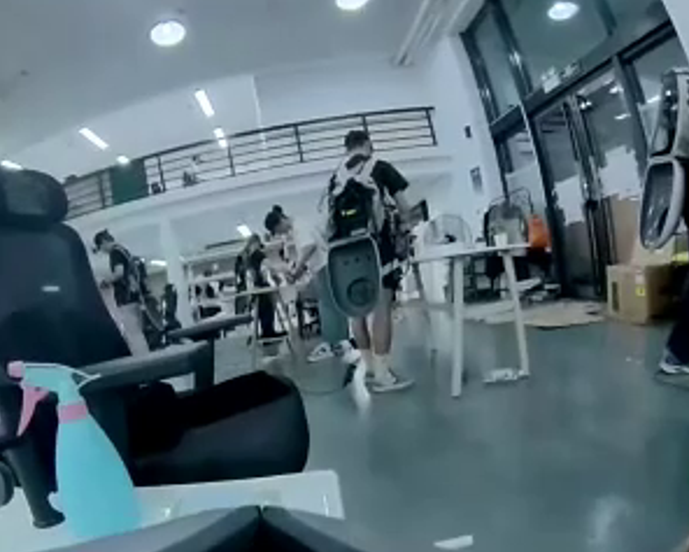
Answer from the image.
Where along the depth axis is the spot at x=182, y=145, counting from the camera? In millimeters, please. Approximately 5978 mm.
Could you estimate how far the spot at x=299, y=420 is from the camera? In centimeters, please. Approximately 64.1 cm.
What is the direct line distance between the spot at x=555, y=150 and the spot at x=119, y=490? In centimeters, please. Approximately 537.0 cm.
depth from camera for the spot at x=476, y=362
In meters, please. Approximately 2.380 m.
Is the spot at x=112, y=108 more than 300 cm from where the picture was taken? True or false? True.
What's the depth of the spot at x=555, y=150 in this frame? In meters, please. Approximately 4.358 m.
